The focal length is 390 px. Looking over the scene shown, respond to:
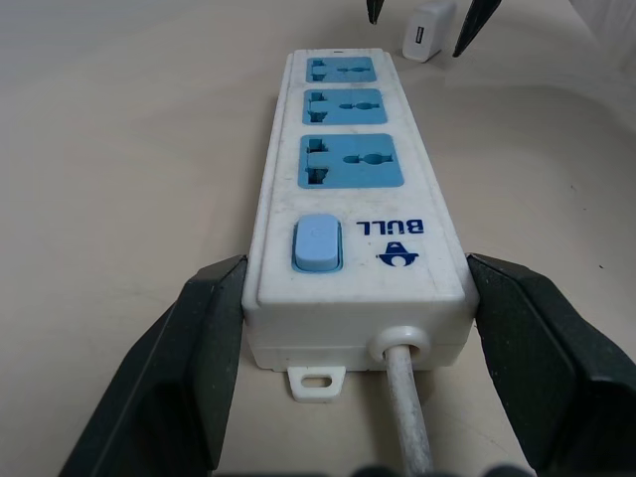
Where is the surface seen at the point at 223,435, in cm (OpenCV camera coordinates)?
(-1.9, 3.8, 7.6)

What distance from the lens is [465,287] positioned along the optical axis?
0.090 metres

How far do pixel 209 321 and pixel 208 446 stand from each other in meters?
0.022

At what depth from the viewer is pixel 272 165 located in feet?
0.434

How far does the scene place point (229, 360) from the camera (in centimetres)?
8.1

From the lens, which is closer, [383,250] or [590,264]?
[383,250]

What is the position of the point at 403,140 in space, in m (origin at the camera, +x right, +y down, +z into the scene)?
(0.030, -0.035, 0.136)

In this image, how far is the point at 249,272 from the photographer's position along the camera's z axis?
0.319 ft

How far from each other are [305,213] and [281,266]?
0.067ft

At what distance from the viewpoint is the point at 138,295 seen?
4.91 inches

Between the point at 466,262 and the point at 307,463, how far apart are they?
0.063m

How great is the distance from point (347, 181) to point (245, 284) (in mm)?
46

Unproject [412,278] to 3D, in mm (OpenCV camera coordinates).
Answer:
(22, 9, 91)

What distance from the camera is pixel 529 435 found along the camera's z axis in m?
0.071

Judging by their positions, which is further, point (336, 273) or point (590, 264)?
point (590, 264)

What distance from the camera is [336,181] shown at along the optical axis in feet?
0.390

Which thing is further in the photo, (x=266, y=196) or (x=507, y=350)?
(x=266, y=196)

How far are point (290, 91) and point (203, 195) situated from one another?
0.059m

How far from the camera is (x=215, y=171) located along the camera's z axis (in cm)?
17.5

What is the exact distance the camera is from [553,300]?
7.0 cm

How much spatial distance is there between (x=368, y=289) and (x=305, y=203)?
34 mm
